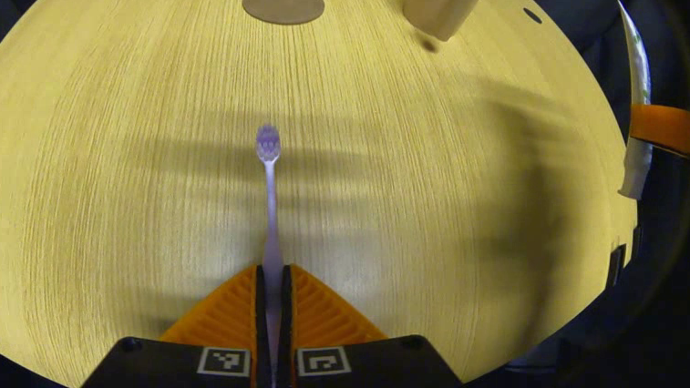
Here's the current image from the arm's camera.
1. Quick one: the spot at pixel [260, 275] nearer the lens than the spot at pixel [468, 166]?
Yes.
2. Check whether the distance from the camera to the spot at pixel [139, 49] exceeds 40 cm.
No.
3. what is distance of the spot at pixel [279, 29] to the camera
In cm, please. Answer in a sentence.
Its depth is about 22.4 cm.
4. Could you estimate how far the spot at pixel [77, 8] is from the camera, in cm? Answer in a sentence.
Its depth is about 17.3 cm.
